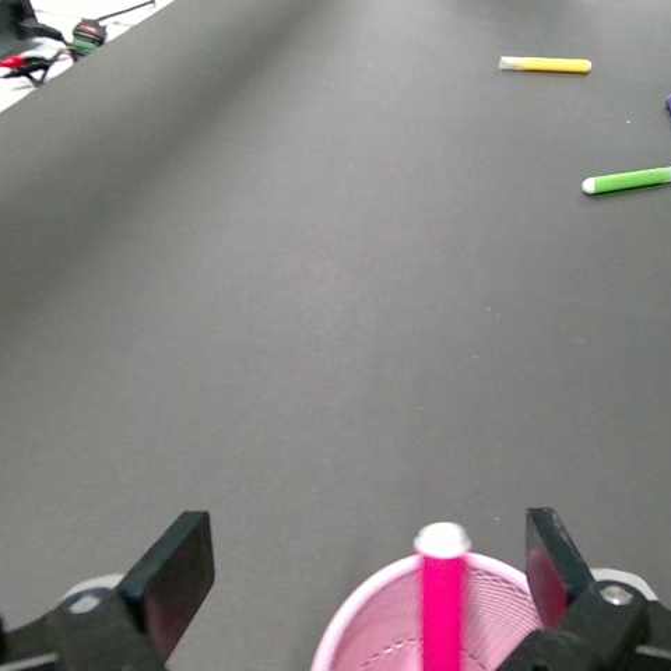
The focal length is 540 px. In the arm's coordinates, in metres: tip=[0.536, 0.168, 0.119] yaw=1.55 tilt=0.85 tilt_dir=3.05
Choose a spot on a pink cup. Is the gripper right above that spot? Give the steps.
Pink cup: pixel (359, 646)
Spot straight below the gripper: (370, 590)
Gap right in the picture ≈ -0.004 m
Gap up in the picture ≈ -0.004 m
Picture right, in the arm's axes = (cos(yaw), sin(yaw)) = (cos(1.55), sin(1.55)) = (0.021, 1.000)
Picture up, in the arm's axes = (-sin(yaw), cos(yaw)) = (-1.000, 0.021)
Move = gap right * picture right + gap up * picture up = -0.004 * (0.021, 1.000) + (-0.004) * (-1.000, 0.021) = (0.004, -0.004) m
Goal = tip + move = (0.536, 0.168) + (0.004, -0.004) = (0.540, 0.164) m
Length of the move = sqrt(0.004^2 + (-0.004)^2) = 0.006 m
Lined up (within 0.02 m)? 0.006 < 0.02, so yes
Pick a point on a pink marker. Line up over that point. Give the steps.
Pink marker: pixel (442, 601)
Spot straight below the gripper: (370, 590)
Gap right in the picture ≈ 0.025 m
Gap up in the picture ≈ -0.004 m
Picture right, in the arm's axes = (cos(yaw), sin(yaw)) = (cos(1.55), sin(1.55)) = (0.021, 1.000)
Picture up, in the arm's axes = (-sin(yaw), cos(yaw)) = (-1.000, 0.021)
Move = gap right * picture right + gap up * picture up = 0.025 * (0.021, 1.000) + (-0.004) * (-1.000, 0.021) = (0.005, 0.025) m
Goal = tip + move = (0.536, 0.168) + (0.005, 0.025) = (0.541, 0.193) m
Length of the move = sqrt(0.005^2 + 0.025^2) = 0.025 m
Lined up already (within 0.02 m)? 0.025 >= 0.02, so no
